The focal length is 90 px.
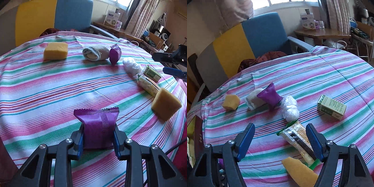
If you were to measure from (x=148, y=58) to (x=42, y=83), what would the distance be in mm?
564

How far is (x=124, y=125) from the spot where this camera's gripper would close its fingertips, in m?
0.047

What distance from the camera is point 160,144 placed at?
0.388 feet

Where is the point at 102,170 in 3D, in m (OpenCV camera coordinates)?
(0.011, 0.101, 0.083)

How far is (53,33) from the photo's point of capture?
0.311 metres

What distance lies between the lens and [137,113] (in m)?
0.159

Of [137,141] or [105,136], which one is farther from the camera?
[137,141]

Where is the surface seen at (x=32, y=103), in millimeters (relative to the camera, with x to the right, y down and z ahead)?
(-103, 14, 124)

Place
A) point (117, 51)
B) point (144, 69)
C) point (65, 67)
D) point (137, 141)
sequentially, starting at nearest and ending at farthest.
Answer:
point (137, 141) → point (65, 67) → point (117, 51) → point (144, 69)

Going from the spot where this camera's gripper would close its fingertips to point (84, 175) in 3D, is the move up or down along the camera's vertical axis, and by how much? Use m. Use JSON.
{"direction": "down", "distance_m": 0.057}

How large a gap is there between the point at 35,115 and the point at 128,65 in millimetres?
257

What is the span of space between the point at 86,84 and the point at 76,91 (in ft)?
0.096

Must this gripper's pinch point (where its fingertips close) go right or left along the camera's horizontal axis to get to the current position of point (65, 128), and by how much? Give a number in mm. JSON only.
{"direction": "left", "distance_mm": 48}

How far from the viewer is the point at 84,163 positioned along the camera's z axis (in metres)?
0.087

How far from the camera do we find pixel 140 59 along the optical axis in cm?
37.3

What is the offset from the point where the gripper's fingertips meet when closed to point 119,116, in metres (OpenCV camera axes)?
(0.038, -0.005, 0.019)

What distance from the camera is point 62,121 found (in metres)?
0.119

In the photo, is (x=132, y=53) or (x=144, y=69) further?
(x=132, y=53)

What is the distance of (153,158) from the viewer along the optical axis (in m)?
0.041

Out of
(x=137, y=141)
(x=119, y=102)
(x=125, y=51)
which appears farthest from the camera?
(x=125, y=51)

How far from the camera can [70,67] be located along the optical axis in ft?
0.669

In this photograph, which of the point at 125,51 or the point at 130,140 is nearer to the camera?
the point at 130,140

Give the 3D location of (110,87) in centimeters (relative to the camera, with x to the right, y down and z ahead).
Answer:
(3.7, -1.3, 18.9)

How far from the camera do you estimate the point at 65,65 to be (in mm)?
205

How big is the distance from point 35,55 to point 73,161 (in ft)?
0.918

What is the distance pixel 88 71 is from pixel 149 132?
0.619 feet

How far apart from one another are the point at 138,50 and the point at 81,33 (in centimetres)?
37.2
